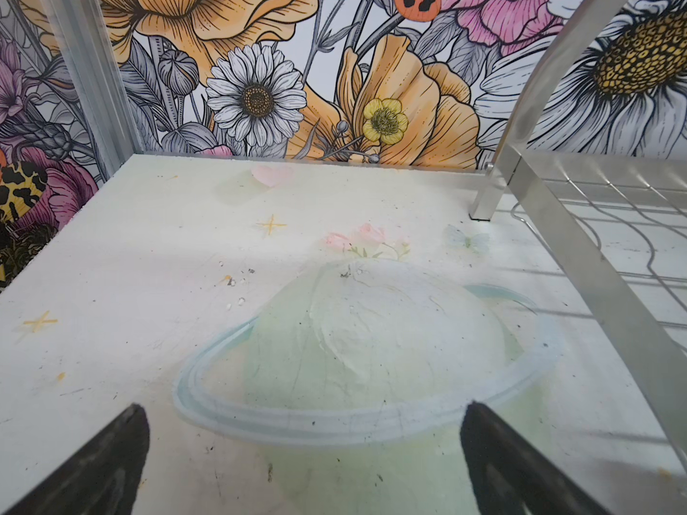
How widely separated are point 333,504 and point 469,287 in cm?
18.8

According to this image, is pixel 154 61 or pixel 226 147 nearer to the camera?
pixel 154 61

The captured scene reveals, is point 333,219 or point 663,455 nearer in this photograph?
point 663,455

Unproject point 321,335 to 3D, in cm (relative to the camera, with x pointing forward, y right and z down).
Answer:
(24.1, -1.7, 5.3)

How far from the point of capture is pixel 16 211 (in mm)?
282

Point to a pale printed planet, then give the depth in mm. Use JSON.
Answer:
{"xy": [361, 343], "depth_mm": 240}

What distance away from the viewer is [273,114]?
1.369 feet

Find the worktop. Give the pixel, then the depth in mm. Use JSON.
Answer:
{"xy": [82, 288], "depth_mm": 243}

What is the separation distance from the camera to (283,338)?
0.23 meters

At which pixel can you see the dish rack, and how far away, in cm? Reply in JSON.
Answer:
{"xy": [607, 283], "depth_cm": 21.1}

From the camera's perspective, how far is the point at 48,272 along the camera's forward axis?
0.816ft

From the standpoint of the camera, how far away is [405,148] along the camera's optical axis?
455 millimetres

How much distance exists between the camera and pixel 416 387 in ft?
0.73

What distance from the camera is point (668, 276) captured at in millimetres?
327

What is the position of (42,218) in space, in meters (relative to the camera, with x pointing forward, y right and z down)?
(0.311, -0.323, -0.039)

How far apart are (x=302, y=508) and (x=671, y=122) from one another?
579 millimetres

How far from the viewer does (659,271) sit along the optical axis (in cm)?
33.0

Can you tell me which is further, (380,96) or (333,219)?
(380,96)

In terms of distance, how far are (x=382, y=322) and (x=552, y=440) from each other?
0.12 meters

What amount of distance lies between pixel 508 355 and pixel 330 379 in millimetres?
129
